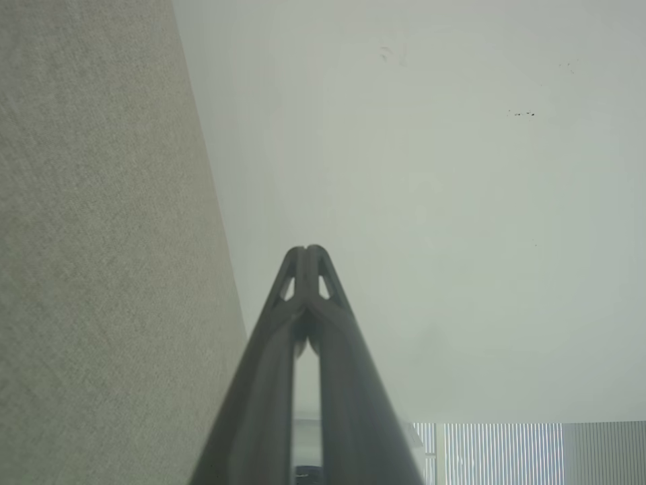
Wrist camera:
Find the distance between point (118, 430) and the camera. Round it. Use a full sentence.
In camera coordinates, point (118, 430) has a depth of 21 centimetres.
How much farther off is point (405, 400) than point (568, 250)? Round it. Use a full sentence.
Seen from the camera, point (405, 400) lies further off than point (568, 250) by about 41 centimetres.
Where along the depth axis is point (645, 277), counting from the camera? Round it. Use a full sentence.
In camera coordinates, point (645, 277) has a depth of 77 centimetres.
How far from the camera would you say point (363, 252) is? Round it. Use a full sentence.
The camera sees point (363, 252) at a depth of 75 centimetres.
